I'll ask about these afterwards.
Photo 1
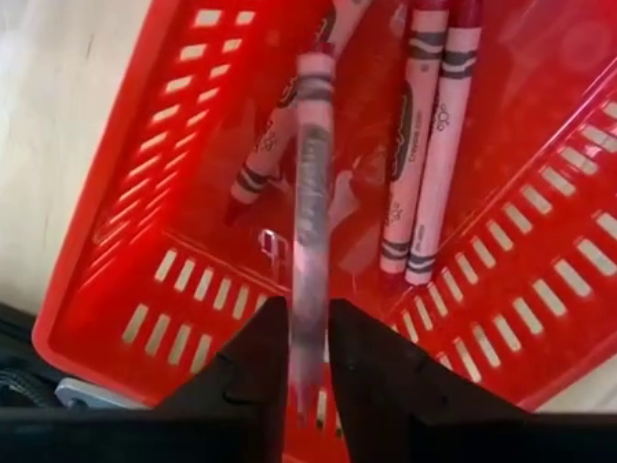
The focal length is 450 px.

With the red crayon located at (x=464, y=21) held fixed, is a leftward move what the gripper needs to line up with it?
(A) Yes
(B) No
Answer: (B)
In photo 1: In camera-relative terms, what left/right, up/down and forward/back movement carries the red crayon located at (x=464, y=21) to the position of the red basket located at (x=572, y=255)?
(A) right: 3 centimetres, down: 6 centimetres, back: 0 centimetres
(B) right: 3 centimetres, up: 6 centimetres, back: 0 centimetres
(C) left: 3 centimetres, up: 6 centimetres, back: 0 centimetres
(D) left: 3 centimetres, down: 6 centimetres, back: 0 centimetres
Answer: (A)
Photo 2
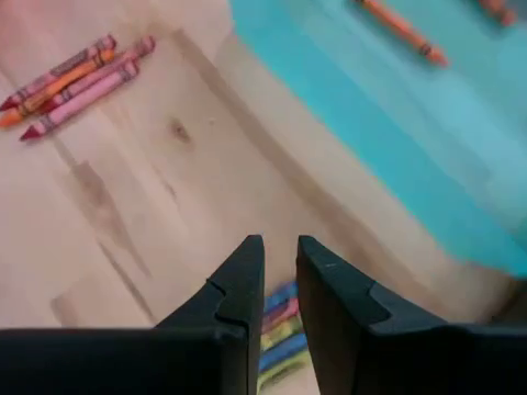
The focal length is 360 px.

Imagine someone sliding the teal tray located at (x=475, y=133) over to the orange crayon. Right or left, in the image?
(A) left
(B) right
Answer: (A)
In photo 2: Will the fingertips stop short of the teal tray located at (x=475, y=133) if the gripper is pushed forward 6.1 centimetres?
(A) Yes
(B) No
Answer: (A)
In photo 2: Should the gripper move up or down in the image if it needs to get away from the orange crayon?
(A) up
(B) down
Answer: (B)
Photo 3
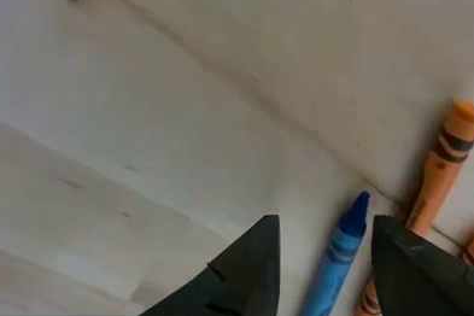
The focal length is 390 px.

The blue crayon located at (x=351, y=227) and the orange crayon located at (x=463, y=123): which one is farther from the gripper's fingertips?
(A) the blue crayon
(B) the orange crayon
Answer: (B)
